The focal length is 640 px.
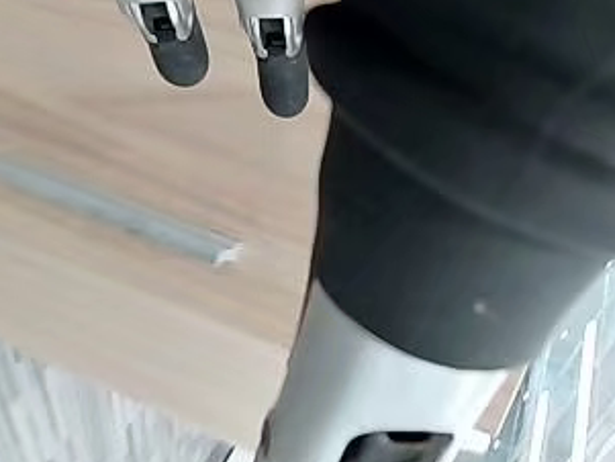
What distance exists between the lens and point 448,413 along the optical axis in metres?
0.076

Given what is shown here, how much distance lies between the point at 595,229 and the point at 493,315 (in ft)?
0.046

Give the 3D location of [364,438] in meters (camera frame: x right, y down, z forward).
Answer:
(0.007, 0.026, 0.079)

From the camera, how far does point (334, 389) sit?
0.253ft

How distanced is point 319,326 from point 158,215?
0.356m

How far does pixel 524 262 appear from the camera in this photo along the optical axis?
0.205ft

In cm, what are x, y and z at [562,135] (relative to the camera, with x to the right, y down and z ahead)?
(2.1, -0.8, 5.4)

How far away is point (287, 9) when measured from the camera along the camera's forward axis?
15.8 cm

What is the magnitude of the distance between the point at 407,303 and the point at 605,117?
1.04 inches

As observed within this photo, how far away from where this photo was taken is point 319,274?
75mm

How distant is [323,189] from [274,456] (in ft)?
0.132

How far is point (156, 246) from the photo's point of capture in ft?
1.414

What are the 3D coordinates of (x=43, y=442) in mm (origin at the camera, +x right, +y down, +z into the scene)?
(-651, 526, 1589)

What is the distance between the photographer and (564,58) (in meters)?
0.050

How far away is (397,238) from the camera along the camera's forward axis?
6.4 centimetres

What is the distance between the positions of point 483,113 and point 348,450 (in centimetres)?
4.7

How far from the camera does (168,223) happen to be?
0.418 metres
